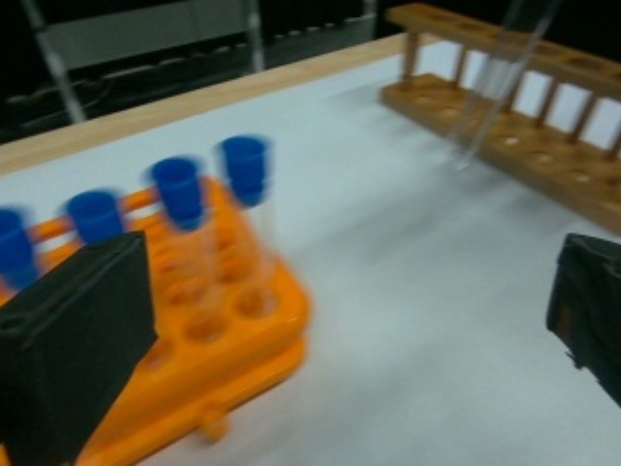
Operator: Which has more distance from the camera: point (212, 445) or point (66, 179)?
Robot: Point (66, 179)
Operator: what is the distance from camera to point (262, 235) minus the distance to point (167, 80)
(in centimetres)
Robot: -180.4 centimetres
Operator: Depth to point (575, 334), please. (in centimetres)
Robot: 8.0 centimetres
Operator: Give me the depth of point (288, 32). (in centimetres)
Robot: 232.0 centimetres
